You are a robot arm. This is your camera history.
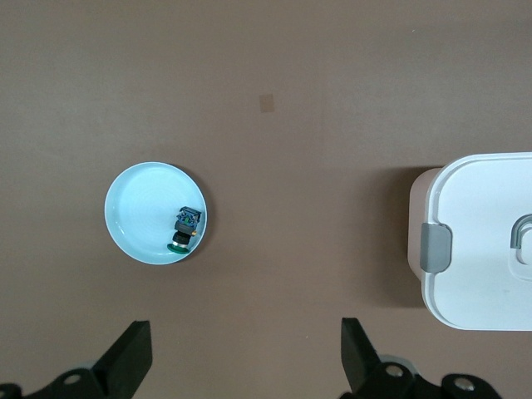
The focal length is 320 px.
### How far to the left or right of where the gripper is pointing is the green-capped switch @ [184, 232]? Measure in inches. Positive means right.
-5.3

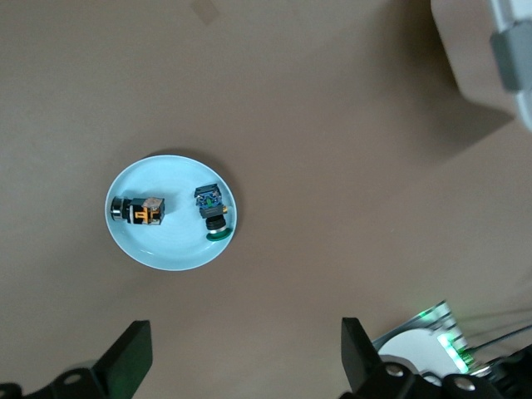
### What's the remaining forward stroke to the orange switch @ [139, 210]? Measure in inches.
11.1

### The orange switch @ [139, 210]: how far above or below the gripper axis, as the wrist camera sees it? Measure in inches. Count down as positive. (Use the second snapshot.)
-1.1

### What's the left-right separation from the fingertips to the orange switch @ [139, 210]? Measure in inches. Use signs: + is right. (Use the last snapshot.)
-6.6

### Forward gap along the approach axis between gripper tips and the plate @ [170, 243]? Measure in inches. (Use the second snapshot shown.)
13.3

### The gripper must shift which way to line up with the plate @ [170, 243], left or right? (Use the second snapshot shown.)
left

